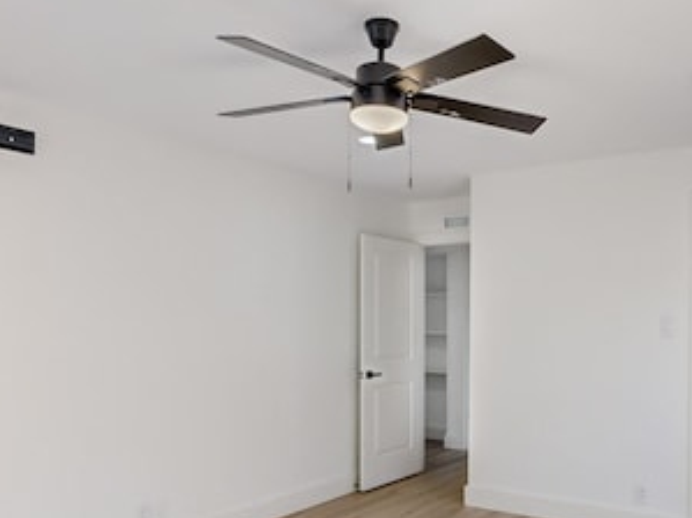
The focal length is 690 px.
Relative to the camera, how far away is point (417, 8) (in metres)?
2.43

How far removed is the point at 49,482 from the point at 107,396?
0.51 m

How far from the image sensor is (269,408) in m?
4.75

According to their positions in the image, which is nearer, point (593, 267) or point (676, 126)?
point (676, 126)

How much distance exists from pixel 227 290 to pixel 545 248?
2.13m

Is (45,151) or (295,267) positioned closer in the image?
(45,151)

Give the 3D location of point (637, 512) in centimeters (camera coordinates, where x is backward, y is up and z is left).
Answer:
(-406, -161, -186)

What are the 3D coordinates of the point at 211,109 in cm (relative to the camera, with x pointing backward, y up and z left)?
(-372, 75, 66)

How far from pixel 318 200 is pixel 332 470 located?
6.69 feet

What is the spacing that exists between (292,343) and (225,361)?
1.98ft

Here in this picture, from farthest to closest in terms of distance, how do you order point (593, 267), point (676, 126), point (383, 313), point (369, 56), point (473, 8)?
point (383, 313)
point (593, 267)
point (676, 126)
point (369, 56)
point (473, 8)

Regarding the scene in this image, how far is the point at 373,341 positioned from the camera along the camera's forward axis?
5.50 metres

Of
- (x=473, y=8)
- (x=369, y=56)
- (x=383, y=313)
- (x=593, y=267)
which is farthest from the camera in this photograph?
(x=383, y=313)

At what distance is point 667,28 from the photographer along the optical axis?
2.49m

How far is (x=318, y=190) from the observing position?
17.1 feet

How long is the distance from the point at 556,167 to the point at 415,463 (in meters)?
2.87

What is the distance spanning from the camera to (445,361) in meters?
7.45

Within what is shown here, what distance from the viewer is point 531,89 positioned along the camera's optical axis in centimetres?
317

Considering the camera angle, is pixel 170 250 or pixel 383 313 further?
pixel 383 313

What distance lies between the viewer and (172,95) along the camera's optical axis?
352 centimetres

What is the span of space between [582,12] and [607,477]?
3053mm

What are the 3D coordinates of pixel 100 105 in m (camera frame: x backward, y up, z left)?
(-3.72, 0.75, 1.20)

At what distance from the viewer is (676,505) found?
3.91 meters
